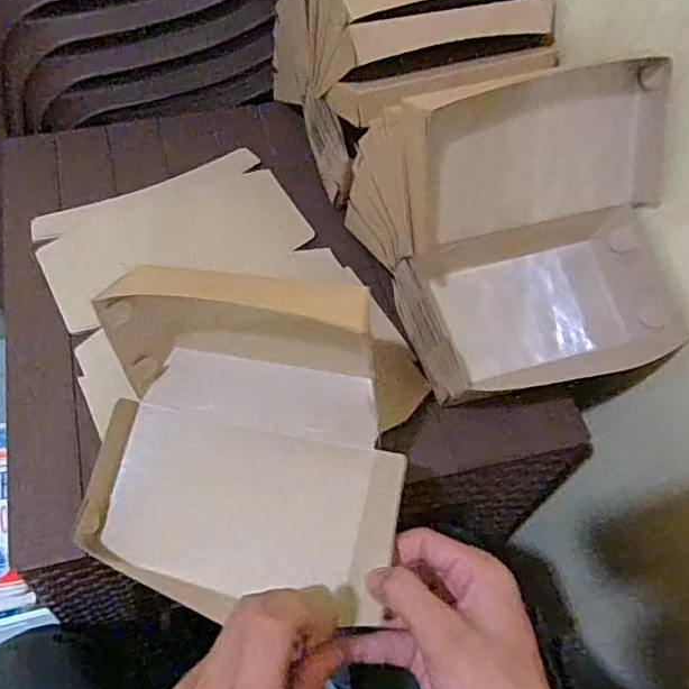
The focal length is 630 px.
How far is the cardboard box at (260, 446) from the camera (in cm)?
41.3
